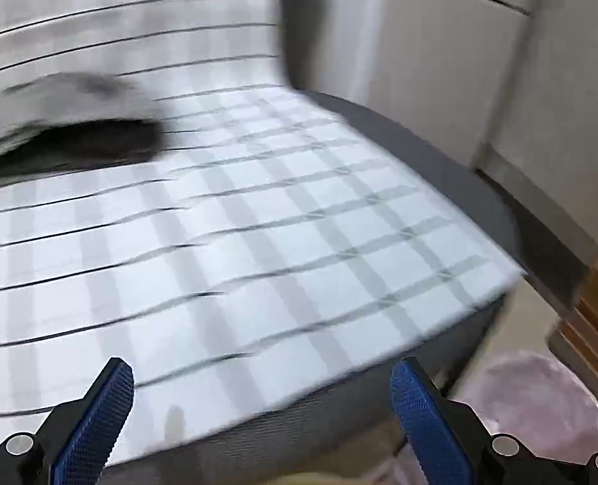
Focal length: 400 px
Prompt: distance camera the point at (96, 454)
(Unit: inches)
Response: 3.0 in

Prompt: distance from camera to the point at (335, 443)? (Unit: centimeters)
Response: 16.5 cm

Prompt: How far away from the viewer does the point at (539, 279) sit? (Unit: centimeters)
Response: 96.4 cm

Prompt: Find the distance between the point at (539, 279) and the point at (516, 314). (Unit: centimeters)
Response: 19.8 cm

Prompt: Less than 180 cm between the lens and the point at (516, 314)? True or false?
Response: true

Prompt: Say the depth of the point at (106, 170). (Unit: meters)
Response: 0.272 m

